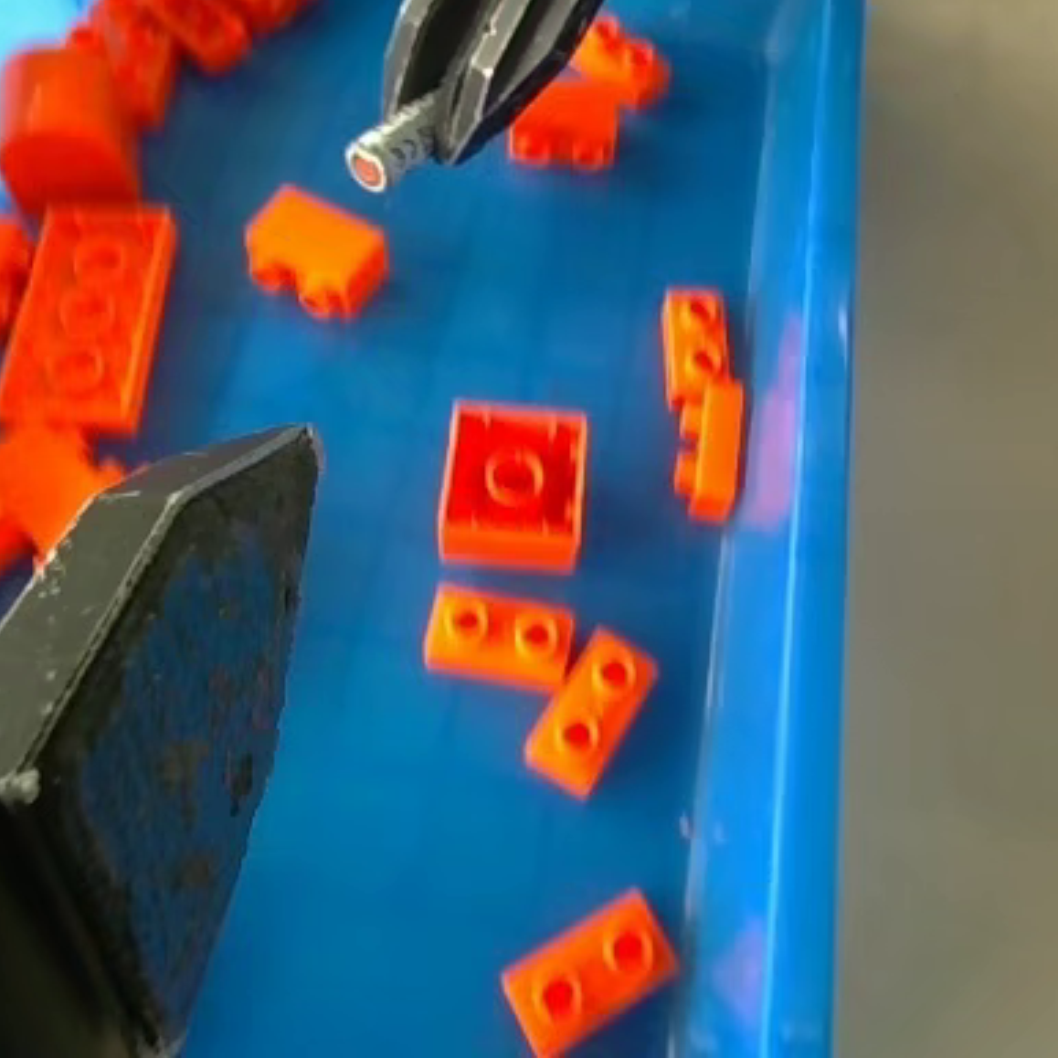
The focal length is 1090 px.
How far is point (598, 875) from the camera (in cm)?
20.7
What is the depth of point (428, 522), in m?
0.240
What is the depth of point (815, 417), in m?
0.198
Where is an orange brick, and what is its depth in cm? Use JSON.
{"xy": [598, 700], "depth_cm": 21.9}
